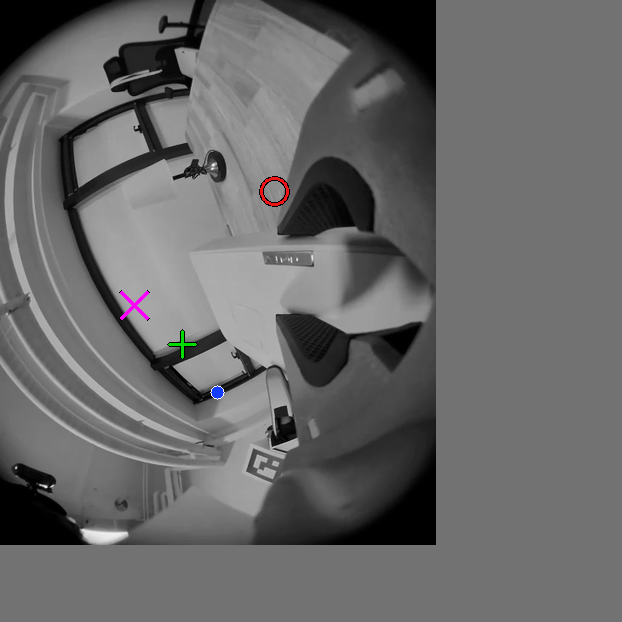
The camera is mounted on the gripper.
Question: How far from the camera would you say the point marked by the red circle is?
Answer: Around 28.1 centimetres.

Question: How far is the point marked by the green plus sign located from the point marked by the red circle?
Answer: I get 132.8 centimetres.

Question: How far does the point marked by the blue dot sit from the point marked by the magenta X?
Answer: I'd say 151.4 centimetres.

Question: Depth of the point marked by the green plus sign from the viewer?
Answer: Its depth is about 113.6 centimetres.

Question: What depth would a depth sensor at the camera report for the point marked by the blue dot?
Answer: 133.7 centimetres from the camera.

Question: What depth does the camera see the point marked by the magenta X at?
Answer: It's roughly 95.0 centimetres from the lens.

